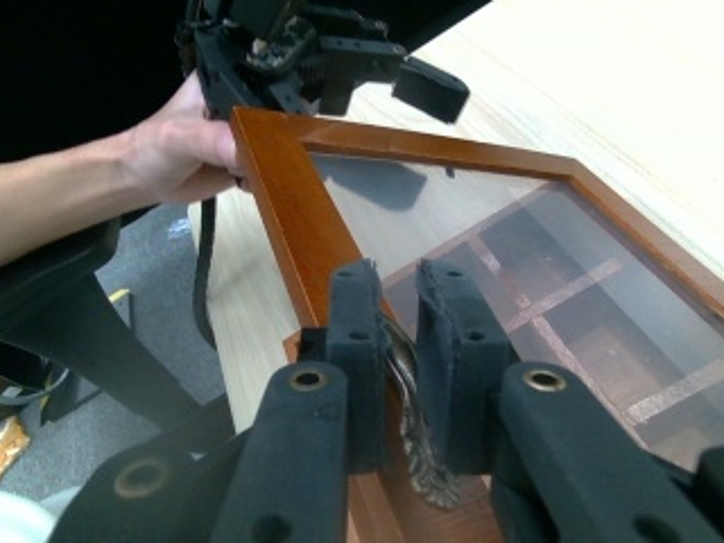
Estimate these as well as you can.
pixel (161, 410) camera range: 585 millimetres
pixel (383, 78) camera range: 276 millimetres
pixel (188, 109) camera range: 270 millimetres
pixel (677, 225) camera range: 298 millimetres
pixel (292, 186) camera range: 175 millimetres
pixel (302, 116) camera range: 219 millimetres
